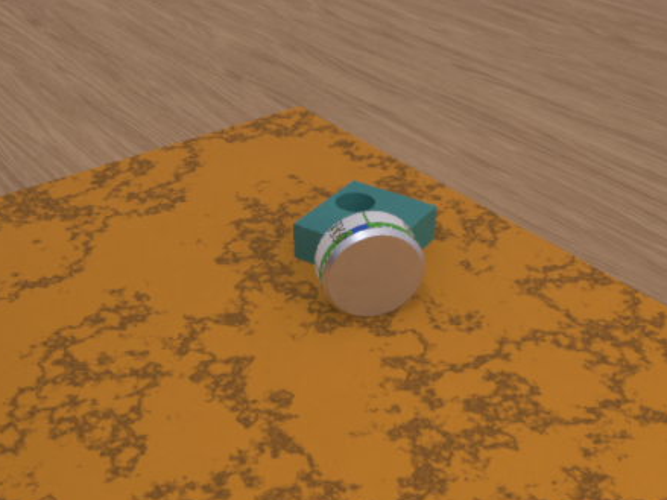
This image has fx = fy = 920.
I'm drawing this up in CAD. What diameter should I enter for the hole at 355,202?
approximately 1.4 inches

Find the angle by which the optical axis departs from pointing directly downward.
approximately 58°

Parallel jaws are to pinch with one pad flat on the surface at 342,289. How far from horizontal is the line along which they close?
approximately 0°

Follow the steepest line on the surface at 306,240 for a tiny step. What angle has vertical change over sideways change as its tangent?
approximately 90°

